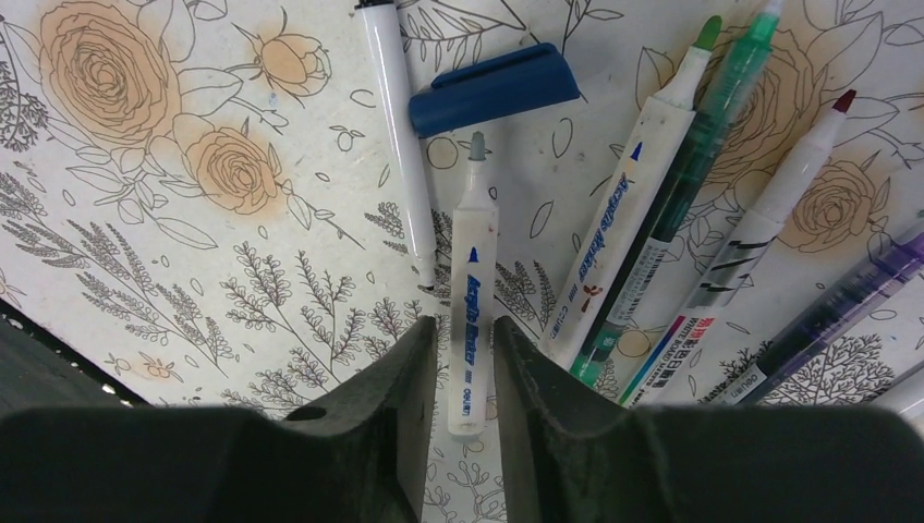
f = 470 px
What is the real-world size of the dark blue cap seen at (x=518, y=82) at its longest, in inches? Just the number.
1.6
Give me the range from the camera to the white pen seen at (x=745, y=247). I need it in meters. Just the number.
0.129
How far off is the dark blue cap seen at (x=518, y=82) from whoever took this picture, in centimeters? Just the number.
11.5
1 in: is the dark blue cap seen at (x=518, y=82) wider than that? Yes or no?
No
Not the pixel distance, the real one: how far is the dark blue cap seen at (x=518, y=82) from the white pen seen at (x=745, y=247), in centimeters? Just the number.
7.7
